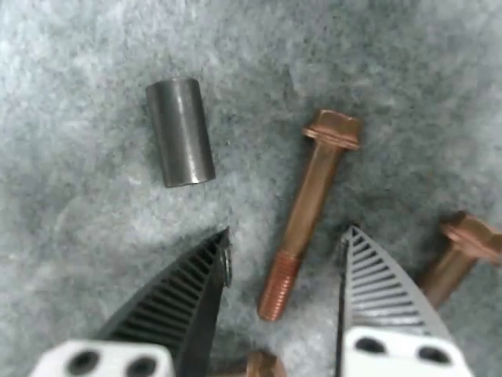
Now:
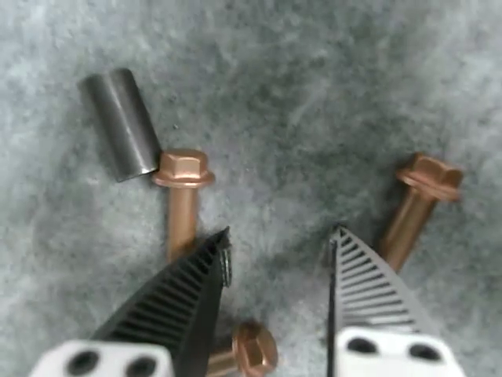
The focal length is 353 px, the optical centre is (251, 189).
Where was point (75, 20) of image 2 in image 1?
[151, 25]
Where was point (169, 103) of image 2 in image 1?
[227, 119]
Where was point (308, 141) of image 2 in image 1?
[357, 181]
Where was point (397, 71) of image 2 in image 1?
[455, 131]
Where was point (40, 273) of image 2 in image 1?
[58, 263]
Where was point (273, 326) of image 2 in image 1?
[287, 357]
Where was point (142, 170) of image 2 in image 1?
[192, 180]
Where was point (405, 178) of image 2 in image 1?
[448, 233]
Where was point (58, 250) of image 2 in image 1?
[83, 244]
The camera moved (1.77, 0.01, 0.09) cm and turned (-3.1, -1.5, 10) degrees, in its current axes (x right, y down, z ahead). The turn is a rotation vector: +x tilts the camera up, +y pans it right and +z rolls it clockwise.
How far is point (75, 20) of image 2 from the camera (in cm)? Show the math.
Same point in image 1: (151, 25)
Lens distortion: small
Corrected for the turn = (151, 25) rotated by (3.1, 1.5, -10) degrees = (129, 22)
Shift in x = 129 - 75 = 54 px
Pixels from centre = 129 - 251 = -122 px
Depth = (focal length * move right - pixels from centre * move ahead) / shift = (353 * 1.77 - (-122) * 0.09) / 54 = (624.81 - (-10.98)) / 54 = 635.79 / 54 = 11.8 cm
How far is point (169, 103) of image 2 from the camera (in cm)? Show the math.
Same point in image 1: (227, 119)
Lens distortion: small
Corrected for the turn = (227, 119) rotated by (3.1, 1.5, -10) degrees = (222, 104)
Shift in x = 222 - 169 = 53 px
Pixels from centre = 222 - 251 = -29 px
Depth = (focal length * move right - pixels from centre * move ahead) / shift = (353 * 1.77 - (-29) * 0.09) / 53 = (624.81 - (-2.61)) / 53 = 627.42 / 53 = 11.8 cm
